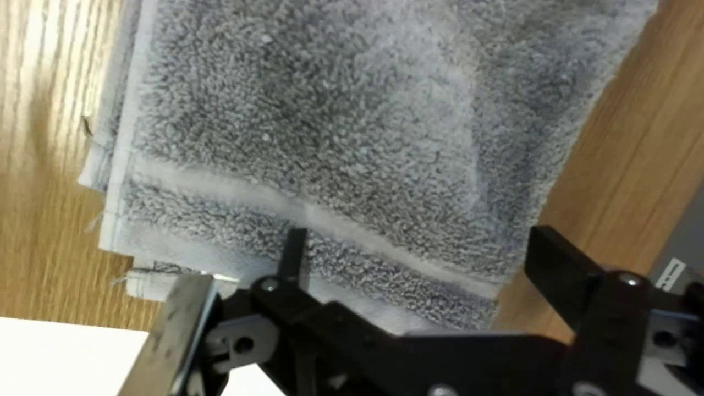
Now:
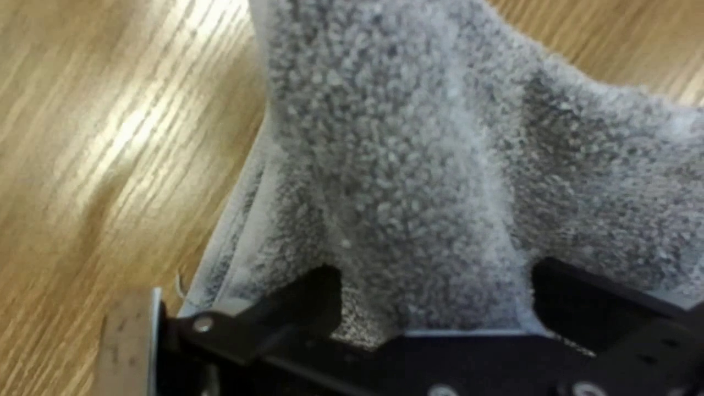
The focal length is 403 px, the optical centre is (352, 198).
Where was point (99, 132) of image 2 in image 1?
out of view
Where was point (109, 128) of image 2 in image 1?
out of view
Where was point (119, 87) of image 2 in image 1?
out of view
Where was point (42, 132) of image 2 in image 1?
out of view
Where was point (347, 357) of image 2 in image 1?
on the gripper
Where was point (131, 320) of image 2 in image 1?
on the gripper
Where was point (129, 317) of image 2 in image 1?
on the gripper
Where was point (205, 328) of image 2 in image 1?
on the gripper
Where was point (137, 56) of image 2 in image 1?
out of view
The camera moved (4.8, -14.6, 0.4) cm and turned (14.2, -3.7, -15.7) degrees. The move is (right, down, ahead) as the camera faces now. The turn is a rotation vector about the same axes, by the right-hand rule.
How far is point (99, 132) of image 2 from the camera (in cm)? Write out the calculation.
Match in image 1: out of view, so can't triangulate
Depth by eye ≈ 12.1 cm
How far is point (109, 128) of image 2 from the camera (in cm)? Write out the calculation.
Match in image 1: out of view, so can't triangulate
Depth by eye ≈ 12.0 cm
